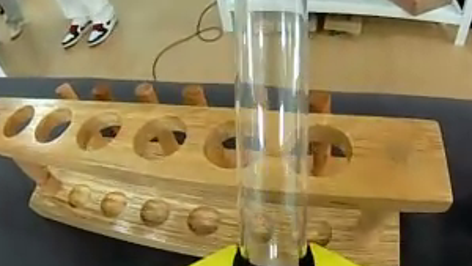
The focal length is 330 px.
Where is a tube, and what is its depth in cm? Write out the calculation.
Position in the image: (269, 3)
Opposite edges: (238, 175), (306, 175)
Size in pixels = 306 - 238 = 68 px
Physical size ≈ 2.0 cm
Distance from the camera = focal length × physical size / size in pixels = 330 × 2.0 / 68 = 9.7 cm
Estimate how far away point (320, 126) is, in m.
0.118
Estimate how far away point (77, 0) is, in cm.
151.9
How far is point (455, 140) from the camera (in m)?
0.209
